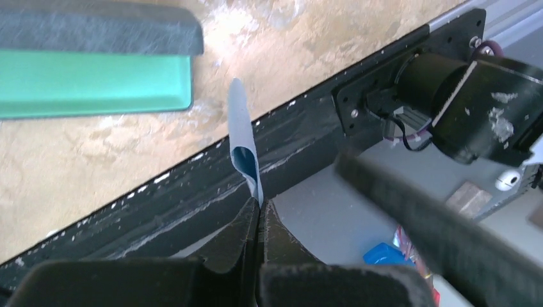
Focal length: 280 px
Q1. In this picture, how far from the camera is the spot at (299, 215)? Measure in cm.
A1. 40.6 centimetres

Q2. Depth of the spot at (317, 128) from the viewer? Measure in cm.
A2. 32.5 centimetres

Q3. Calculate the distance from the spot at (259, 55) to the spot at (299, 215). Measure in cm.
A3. 24.1 centimetres

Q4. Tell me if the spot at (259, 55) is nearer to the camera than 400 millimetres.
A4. yes

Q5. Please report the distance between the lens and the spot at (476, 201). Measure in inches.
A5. 20.7 inches

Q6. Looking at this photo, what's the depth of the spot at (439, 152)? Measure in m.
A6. 0.452 metres

